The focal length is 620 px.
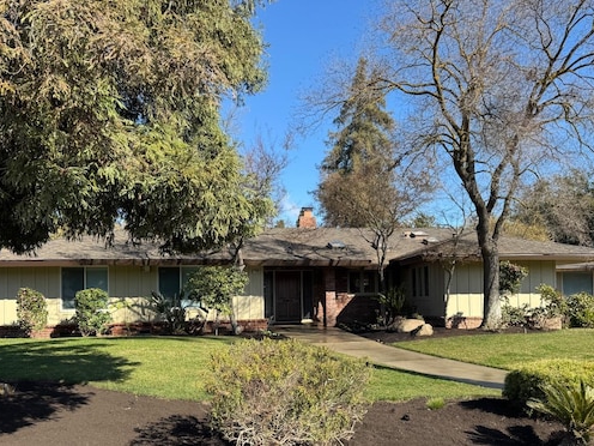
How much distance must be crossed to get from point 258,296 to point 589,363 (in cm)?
1538

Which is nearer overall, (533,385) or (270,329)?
(533,385)

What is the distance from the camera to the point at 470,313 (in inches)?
832

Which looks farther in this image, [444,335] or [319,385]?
[444,335]

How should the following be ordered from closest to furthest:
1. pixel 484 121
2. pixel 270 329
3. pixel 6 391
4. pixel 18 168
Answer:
pixel 18 168 < pixel 6 391 < pixel 484 121 < pixel 270 329

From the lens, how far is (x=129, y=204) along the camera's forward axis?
22.0ft

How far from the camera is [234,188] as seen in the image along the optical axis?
681cm

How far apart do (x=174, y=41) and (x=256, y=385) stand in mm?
2989

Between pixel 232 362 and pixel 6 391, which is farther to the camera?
pixel 6 391

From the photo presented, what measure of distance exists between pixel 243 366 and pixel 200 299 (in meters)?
13.3

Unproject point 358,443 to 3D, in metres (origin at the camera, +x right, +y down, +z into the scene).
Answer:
(0.60, 2.12, 6.00)

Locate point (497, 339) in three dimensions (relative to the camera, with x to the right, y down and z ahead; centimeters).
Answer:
(540, 314, 1665)

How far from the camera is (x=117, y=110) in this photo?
6376 millimetres

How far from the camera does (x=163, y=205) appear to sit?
614 centimetres

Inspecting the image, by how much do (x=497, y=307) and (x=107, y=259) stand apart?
12.3 meters

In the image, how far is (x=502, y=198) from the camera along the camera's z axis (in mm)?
18681

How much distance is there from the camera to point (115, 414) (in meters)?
7.35

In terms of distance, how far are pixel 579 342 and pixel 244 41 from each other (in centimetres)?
1212

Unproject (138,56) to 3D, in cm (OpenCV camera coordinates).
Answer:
(-121, -126, 477)

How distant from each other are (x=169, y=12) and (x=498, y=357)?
10749 millimetres

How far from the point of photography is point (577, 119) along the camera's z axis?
1847cm

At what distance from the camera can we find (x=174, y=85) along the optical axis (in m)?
5.11

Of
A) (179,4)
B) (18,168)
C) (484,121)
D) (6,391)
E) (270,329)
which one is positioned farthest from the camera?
(270,329)
